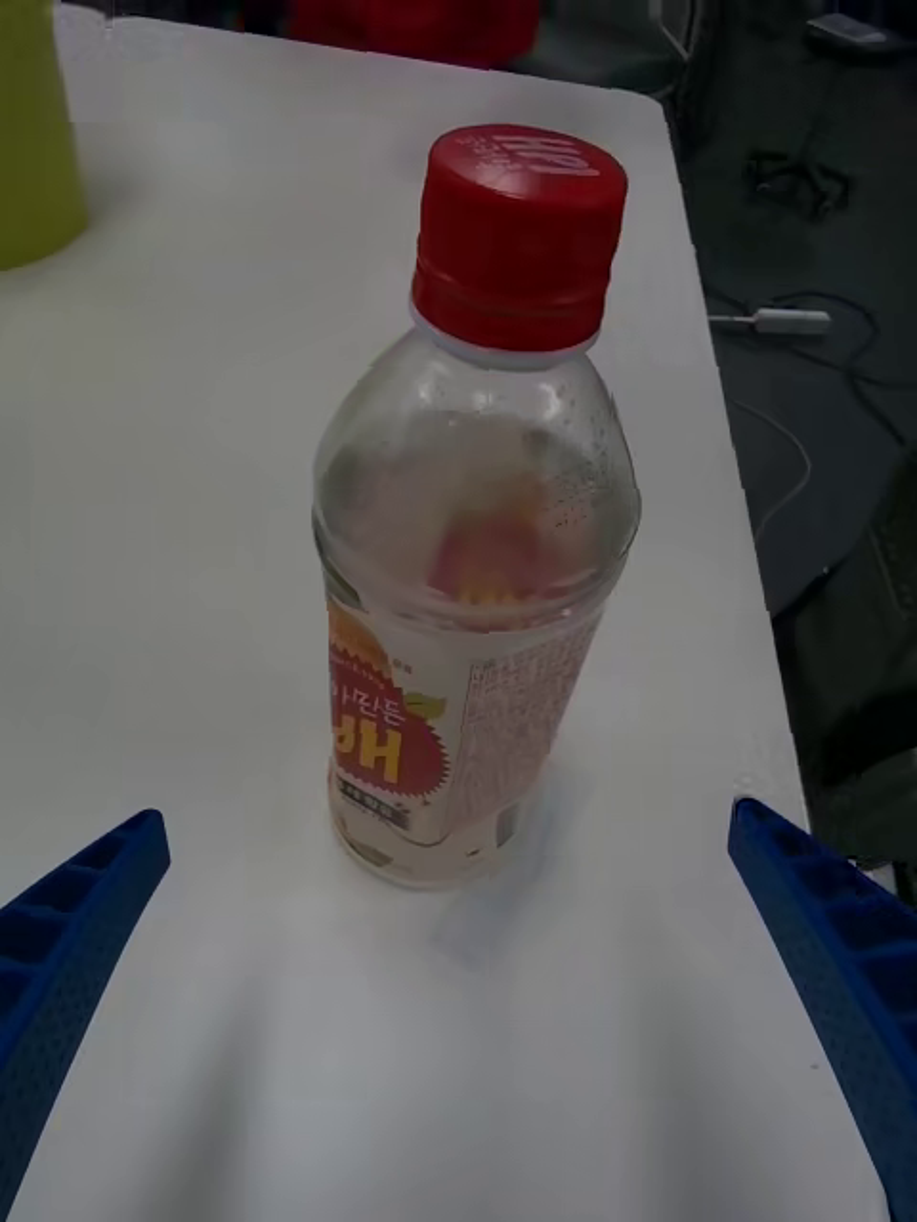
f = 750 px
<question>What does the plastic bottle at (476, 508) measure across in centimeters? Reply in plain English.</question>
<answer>Roughly 6.4 centimetres.</answer>
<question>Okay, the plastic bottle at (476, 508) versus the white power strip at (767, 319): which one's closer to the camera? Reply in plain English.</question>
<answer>That would be the plastic bottle.</answer>
